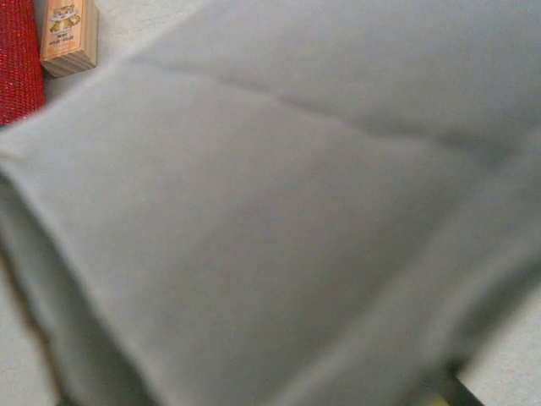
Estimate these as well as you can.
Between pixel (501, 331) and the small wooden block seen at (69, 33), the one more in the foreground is pixel (501, 331).
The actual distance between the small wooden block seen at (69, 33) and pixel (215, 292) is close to 192 mm.
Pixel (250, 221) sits 152 mm from the camera.
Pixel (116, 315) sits 145 mm from the camera.
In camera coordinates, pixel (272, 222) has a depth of 150 mm.
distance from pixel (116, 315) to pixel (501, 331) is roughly 155 mm
